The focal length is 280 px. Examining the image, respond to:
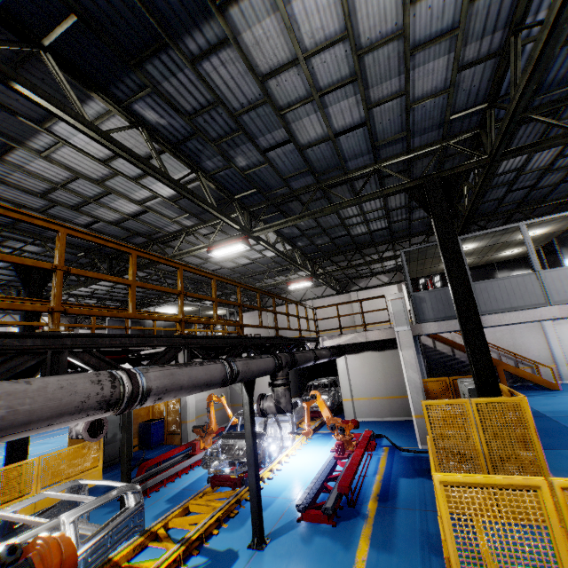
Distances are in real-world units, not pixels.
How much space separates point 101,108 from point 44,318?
24782 millimetres

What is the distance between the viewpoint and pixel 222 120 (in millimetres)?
6727

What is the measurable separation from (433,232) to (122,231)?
14.8 meters

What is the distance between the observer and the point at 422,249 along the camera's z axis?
1153cm

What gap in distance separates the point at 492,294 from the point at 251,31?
10.5m

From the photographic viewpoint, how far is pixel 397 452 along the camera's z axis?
972cm

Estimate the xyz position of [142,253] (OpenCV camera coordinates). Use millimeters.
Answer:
(-2262, -489, 4539)

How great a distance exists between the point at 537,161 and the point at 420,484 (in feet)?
36.8

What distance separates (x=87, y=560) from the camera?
3.94 meters

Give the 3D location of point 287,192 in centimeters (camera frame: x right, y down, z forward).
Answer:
(11, -324, 1003)

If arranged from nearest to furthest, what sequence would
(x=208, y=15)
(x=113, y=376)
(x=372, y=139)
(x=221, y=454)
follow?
1. (x=113, y=376)
2. (x=208, y=15)
3. (x=372, y=139)
4. (x=221, y=454)

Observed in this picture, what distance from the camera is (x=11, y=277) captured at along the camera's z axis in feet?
48.7

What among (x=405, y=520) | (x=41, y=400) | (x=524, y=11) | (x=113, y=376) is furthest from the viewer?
(x=405, y=520)

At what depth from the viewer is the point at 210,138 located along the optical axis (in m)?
7.22

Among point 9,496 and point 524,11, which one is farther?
point 9,496

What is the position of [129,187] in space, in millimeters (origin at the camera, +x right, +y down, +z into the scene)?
(-4784, -2975, 8773)

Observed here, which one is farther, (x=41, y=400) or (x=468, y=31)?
(x=468, y=31)

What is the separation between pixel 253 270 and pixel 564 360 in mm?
20267

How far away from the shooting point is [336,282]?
76.1 ft

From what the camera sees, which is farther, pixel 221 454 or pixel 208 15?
pixel 221 454

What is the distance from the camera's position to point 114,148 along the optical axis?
18.6 feet

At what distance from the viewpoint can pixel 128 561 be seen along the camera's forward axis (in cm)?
573

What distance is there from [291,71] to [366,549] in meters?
9.36
